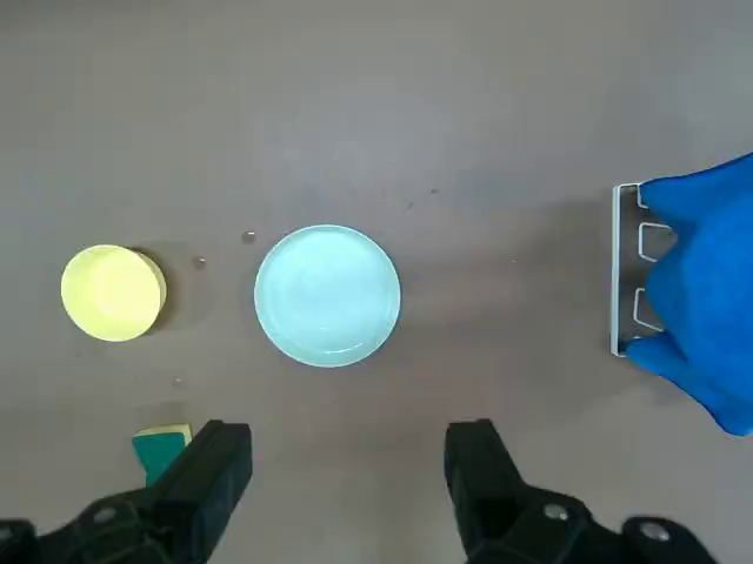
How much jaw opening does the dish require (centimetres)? 12 cm.
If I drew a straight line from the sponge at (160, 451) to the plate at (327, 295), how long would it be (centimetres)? 31 cm.
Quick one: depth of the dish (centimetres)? 58 cm.
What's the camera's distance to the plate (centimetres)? 59 cm.
